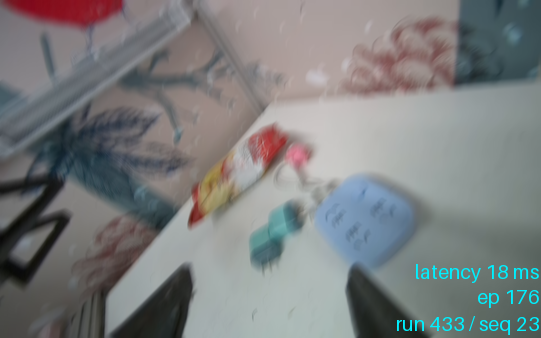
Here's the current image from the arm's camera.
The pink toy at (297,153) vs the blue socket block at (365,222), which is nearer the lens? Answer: blue socket block
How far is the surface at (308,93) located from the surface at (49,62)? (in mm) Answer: 615
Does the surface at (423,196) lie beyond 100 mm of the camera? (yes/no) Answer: yes
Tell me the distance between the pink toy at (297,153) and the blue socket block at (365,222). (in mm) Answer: 187
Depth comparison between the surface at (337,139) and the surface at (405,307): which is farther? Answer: surface at (337,139)
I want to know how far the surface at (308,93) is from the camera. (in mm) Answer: 578
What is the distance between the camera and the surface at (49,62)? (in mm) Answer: 407
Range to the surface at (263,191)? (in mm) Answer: 412
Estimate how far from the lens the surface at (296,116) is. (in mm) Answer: 544
